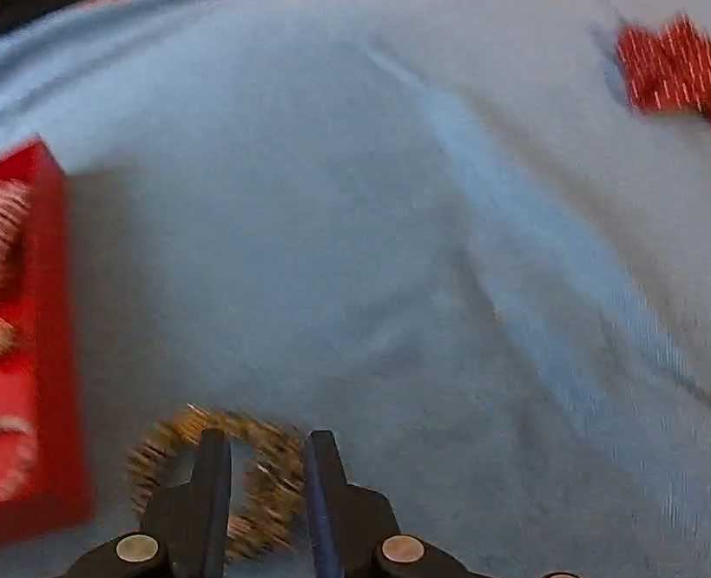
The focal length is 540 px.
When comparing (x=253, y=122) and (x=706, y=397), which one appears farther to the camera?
(x=253, y=122)

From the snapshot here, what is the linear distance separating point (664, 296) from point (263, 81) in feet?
0.87

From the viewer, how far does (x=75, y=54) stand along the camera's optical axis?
43.1 centimetres

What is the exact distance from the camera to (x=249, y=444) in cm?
17.3

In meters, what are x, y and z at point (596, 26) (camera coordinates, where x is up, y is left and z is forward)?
(0.175, -0.171, 0.304)

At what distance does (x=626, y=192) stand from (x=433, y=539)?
0.17 meters

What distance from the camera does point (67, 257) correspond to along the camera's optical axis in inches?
9.94

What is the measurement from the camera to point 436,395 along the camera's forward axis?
0.582ft

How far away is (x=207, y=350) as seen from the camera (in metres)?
0.20

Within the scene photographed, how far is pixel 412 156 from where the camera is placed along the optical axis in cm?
25.2

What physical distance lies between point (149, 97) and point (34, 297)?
20.8cm

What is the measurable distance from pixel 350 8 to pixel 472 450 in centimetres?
34.5

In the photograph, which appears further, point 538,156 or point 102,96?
point 102,96

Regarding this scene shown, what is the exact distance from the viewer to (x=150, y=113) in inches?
13.05

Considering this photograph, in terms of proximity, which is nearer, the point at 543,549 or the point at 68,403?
the point at 543,549

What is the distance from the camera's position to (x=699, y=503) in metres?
0.13

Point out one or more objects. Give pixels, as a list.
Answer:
- red bow (696,82)
- leopard-pattern bracelet (279,478)

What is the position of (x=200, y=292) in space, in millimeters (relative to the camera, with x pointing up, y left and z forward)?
(-2, 67, 223)
